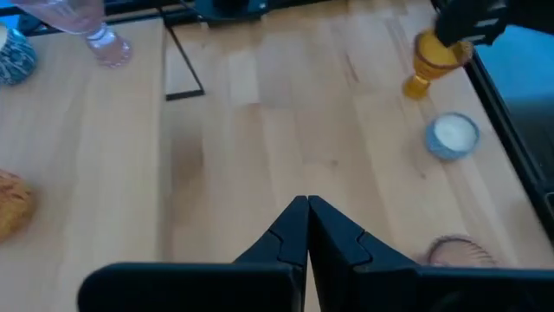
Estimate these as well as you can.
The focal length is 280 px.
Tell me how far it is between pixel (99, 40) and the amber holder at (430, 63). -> around 37.7 cm
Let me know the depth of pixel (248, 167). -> around 39.7 cm
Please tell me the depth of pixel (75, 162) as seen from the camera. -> around 24.9 cm
